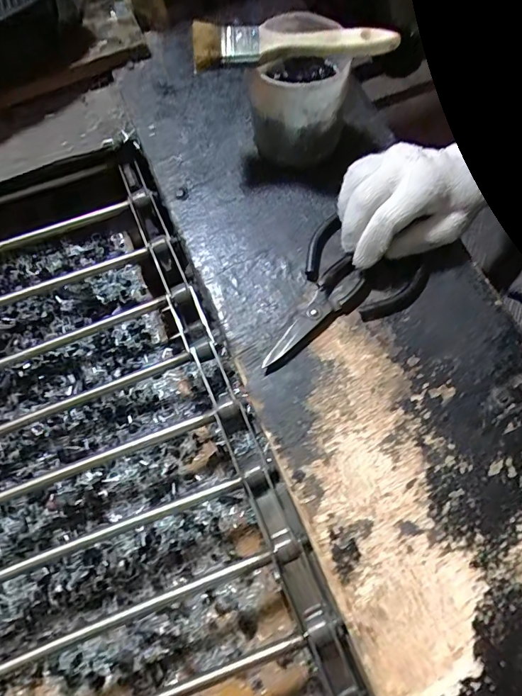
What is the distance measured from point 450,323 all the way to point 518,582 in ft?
0.675

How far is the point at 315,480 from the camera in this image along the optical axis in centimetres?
35.1

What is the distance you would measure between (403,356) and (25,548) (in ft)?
1.351

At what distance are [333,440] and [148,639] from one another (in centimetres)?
26.5

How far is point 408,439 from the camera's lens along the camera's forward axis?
1.177ft

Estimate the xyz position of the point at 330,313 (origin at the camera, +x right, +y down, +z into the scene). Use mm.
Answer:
(62, -30, 391)

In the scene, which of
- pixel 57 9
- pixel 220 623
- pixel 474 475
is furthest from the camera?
pixel 57 9

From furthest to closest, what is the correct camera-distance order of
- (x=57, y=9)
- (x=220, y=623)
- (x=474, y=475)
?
(x=57, y=9), (x=220, y=623), (x=474, y=475)

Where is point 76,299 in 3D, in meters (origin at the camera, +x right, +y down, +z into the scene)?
(-0.214, -0.056, 0.514)

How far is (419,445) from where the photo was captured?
0.357 meters

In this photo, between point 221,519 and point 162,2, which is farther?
point 162,2

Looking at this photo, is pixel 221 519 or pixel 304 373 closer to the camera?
pixel 304 373

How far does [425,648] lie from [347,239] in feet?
1.050

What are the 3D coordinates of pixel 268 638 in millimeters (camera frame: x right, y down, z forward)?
(7, 270, 412)

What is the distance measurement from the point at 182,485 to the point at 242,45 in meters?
0.402

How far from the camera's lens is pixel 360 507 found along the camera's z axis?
34.4 centimetres

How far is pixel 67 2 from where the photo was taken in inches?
19.01

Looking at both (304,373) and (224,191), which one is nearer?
(304,373)

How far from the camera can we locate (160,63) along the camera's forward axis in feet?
1.684

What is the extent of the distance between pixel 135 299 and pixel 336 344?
0.872ft

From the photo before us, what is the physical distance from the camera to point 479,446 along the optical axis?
354 millimetres

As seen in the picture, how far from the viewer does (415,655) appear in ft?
1.025

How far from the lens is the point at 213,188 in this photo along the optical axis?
0.450m
